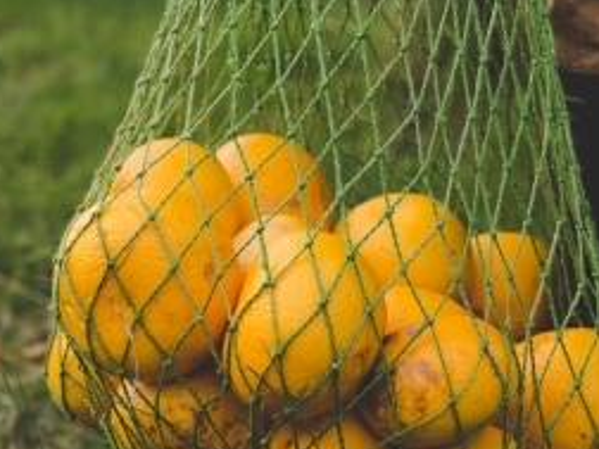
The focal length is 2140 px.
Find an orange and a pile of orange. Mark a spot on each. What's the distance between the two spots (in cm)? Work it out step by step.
Orange: at (146, 286), depth: about 111.1 cm
Pile of orange: at (329, 348), depth: about 107.4 cm
Gap across the image: about 10.0 cm
Depth gap = 111.1 - 107.4 = 3.7 cm
Total distance = sqrt(gap across the image^2 + depth gap^2) = sqrt(10.0^2 + 3.7^2) = 10.7 cm
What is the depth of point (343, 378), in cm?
109.0
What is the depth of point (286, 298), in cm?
108.0
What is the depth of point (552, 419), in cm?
114.2
